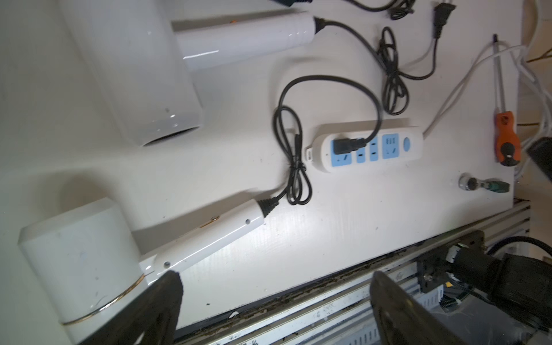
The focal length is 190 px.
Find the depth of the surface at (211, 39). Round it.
19 cm.

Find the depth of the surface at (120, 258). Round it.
17 cm.

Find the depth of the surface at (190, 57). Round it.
19 cm.

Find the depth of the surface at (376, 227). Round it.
33 cm.

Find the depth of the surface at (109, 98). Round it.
16 cm.

